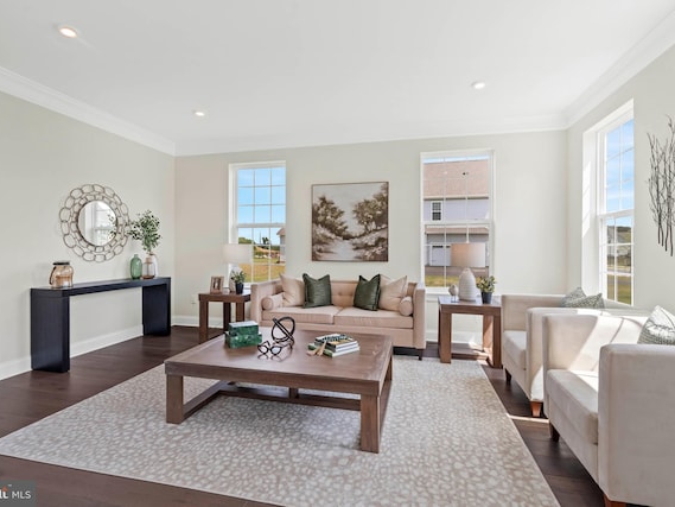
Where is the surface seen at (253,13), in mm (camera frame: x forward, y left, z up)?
(2366, 570, 1618)

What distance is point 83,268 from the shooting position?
12.9 feet

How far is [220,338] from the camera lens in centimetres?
292

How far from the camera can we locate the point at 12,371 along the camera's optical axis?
3.18m

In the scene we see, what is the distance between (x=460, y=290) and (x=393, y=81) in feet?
7.52

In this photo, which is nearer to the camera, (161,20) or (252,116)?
(161,20)

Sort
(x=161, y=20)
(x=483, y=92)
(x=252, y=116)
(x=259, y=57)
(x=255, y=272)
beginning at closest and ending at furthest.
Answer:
(x=161, y=20)
(x=259, y=57)
(x=483, y=92)
(x=252, y=116)
(x=255, y=272)

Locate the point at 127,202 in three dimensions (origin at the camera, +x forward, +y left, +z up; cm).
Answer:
(445, 268, 65)

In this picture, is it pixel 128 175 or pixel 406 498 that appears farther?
pixel 128 175

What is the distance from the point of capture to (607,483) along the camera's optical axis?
1.51 meters

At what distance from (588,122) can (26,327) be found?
595 centimetres

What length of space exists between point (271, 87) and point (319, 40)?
0.93m

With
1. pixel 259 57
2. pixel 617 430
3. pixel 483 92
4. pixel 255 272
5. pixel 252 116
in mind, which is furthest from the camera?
pixel 255 272

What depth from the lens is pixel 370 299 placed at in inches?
163

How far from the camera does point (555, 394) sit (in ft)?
6.63

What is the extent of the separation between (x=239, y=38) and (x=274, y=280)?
9.47ft

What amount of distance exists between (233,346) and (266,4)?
2.38 meters

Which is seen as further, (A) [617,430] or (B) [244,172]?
(B) [244,172]

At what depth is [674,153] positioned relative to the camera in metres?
2.46

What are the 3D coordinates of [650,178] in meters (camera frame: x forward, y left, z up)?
(2.70, -2.38, 0.57)

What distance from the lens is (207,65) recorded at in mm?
3041

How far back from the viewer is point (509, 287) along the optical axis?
171 inches

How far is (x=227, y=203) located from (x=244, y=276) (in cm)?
114
